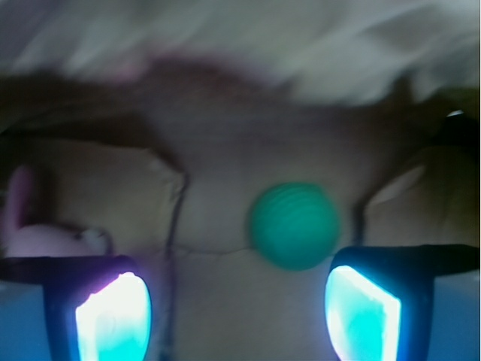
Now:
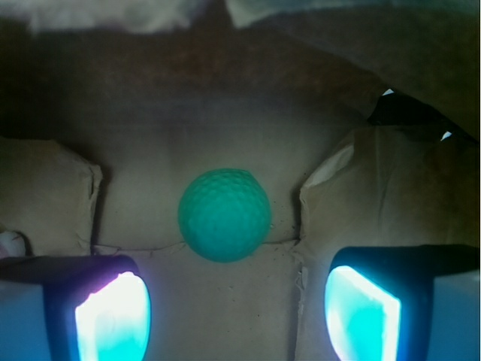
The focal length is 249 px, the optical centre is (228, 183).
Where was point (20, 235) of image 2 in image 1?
[104, 233]
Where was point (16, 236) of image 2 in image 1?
[100, 234]
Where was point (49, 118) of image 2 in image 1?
[135, 127]
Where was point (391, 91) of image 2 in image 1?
[457, 113]
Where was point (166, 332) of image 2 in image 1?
[228, 332]
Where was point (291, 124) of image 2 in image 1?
[358, 141]
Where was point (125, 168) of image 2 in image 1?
[201, 176]
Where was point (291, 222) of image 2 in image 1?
[353, 235]
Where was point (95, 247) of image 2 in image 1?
[171, 247]
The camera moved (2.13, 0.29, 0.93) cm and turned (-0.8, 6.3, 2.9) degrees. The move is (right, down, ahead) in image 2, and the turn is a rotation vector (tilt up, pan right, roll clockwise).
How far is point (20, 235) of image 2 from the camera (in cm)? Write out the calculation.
In image 1: (104, 233)
Lens distortion: too large to triangulate
Depth by eye ≈ 11.0 cm
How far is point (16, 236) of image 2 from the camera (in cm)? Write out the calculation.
In image 1: (100, 234)
Lens distortion: too large to triangulate
Depth by eye ≈ 10.7 cm
